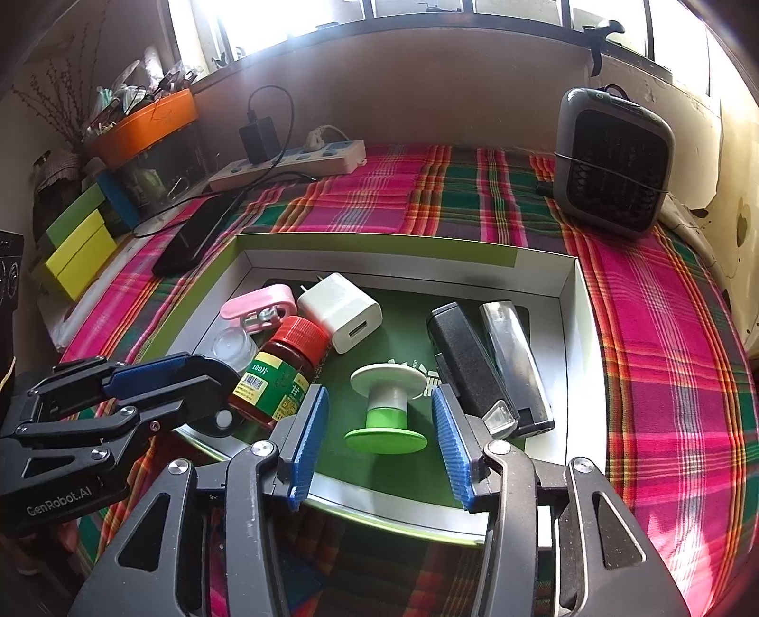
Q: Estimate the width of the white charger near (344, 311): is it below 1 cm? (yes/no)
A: No.
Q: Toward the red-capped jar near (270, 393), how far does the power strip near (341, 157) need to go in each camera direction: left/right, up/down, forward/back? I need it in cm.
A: Left 0.2 cm, down 23.1 cm, back 20.0 cm.
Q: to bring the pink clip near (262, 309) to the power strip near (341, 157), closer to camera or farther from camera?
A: Farther.
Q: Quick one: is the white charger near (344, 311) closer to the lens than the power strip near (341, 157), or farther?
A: Closer.
